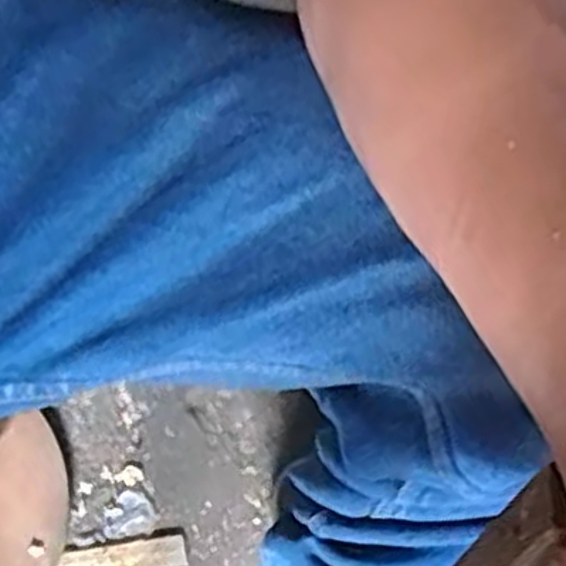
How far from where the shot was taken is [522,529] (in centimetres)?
23.9

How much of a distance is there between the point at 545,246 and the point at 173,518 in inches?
22.71

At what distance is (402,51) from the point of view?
28.2 centimetres

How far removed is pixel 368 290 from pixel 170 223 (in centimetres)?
7.5

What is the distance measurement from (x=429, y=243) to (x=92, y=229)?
14.3 centimetres

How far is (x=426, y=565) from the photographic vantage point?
585 mm

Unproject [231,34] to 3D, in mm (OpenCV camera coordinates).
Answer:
(-18, -85, 364)

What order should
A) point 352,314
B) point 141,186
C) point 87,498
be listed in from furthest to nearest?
point 87,498
point 141,186
point 352,314

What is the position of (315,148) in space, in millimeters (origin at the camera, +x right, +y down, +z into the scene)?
(10, -42, 330)

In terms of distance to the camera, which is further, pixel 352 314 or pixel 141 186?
pixel 141 186

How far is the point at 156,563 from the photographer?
2.404ft

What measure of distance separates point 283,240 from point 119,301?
6.8cm

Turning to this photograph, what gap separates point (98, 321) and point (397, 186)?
0.140 m

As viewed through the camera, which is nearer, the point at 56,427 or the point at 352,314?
the point at 352,314

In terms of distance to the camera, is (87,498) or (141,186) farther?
(87,498)

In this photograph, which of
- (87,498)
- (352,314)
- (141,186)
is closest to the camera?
(352,314)

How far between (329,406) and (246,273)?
0.303 feet

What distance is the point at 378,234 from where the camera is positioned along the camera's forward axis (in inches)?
12.23

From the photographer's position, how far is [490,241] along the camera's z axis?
0.788ft

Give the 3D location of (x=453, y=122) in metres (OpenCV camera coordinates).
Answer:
(0.043, -0.039, 0.263)

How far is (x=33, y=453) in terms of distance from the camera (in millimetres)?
756

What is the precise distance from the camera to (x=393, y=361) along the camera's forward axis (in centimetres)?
33.0

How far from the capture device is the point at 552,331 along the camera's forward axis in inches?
8.53
